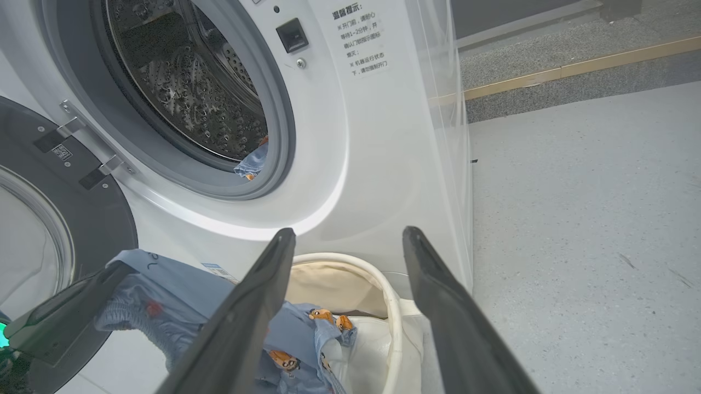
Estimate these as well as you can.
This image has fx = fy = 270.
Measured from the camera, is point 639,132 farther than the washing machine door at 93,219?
yes
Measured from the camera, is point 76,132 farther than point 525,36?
no
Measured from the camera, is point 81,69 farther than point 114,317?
yes
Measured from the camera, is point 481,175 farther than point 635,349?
yes
